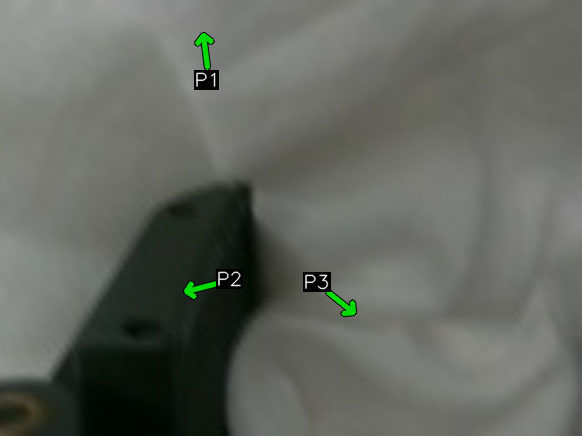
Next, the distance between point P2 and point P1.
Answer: 4.3 cm
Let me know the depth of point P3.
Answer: 10.5 cm
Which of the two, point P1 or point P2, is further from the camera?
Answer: point P1
